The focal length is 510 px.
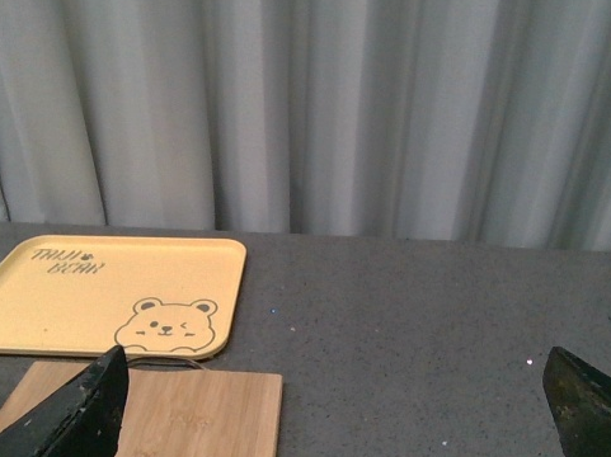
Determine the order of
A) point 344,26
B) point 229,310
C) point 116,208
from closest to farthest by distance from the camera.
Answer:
point 229,310
point 344,26
point 116,208

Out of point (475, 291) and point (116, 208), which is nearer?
point (475, 291)

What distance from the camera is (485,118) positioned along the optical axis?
25.87 inches

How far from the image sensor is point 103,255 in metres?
0.663

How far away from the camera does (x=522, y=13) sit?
614mm

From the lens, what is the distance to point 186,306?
565 millimetres

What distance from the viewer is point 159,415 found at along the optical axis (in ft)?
1.352

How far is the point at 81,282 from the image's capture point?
0.608 metres

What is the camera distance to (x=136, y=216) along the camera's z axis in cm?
73.1

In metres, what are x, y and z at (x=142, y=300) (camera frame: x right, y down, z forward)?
(-0.189, 0.084, 0.577)

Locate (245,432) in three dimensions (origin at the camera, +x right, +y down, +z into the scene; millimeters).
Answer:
(-48, 165, 401)

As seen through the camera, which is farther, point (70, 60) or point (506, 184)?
point (506, 184)

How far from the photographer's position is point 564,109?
638 millimetres

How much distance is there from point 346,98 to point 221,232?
10.11 inches

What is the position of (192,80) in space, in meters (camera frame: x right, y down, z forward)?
(-0.143, -0.186, 0.636)

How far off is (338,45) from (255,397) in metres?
0.426

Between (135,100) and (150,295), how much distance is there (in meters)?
0.247

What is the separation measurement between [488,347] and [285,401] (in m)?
0.222

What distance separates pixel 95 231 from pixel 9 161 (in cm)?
15.0

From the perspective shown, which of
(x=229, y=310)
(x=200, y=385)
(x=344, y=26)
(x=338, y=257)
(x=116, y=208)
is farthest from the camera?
(x=116, y=208)

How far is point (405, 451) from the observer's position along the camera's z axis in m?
0.408

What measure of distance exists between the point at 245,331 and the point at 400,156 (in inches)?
13.19
